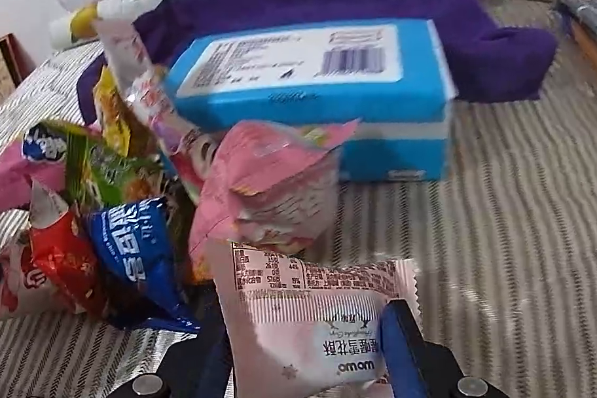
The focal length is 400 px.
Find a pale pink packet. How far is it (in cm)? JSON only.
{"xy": [271, 187], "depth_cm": 12.4}
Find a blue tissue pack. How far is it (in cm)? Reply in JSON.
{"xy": [384, 74], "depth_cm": 17.8}
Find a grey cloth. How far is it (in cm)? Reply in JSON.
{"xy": [569, 275], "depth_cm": 15.5}
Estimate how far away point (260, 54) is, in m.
0.209
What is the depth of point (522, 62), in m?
0.225
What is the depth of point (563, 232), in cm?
17.0
